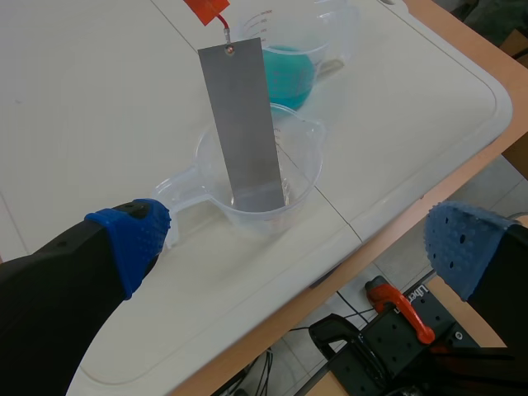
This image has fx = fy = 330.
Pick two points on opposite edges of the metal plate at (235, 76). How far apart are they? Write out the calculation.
Real span ≈ 4.2 cm
Opposite edges: (218, 133), (271, 122)
Span in the image = √((271 - 218)² + (133 - 122)²) = 54 px
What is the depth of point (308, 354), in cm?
118.8
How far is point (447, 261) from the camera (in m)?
0.097
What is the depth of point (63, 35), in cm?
39.5
